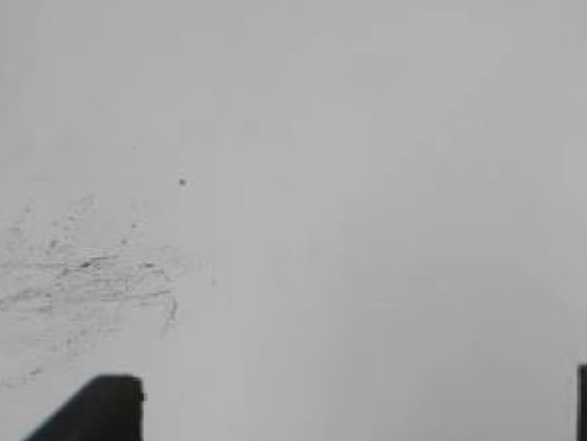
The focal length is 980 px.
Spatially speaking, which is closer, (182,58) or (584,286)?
(584,286)

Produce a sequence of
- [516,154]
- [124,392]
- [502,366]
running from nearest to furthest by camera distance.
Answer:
[124,392] < [502,366] < [516,154]

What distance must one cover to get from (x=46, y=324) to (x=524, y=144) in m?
0.23

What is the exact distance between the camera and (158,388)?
38.6cm

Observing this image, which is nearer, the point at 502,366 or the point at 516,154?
the point at 502,366

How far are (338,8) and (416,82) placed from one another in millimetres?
64

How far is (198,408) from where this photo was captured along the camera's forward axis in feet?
1.25

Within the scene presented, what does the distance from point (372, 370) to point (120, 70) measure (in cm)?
20.1

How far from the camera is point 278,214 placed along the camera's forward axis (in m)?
0.43

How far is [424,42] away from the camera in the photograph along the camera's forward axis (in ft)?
1.63

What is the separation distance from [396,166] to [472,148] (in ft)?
0.12

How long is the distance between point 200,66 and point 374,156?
10.1 centimetres

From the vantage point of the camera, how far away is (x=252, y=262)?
1.377ft

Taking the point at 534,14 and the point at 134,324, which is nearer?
the point at 134,324

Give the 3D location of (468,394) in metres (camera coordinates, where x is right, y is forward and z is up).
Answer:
(0.069, 0.381, -0.069)

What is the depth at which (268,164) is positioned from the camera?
1.480 feet

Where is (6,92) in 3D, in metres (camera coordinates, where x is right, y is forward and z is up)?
(-0.134, 0.479, 0.060)

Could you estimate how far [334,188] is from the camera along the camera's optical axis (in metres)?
0.44

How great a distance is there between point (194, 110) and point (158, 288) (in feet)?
0.33

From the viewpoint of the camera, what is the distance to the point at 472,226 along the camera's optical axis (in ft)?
1.41

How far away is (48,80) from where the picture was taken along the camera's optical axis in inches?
19.05

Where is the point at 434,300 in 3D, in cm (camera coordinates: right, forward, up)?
(5.9, 40.6, -3.4)

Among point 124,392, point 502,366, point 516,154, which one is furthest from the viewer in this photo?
point 516,154
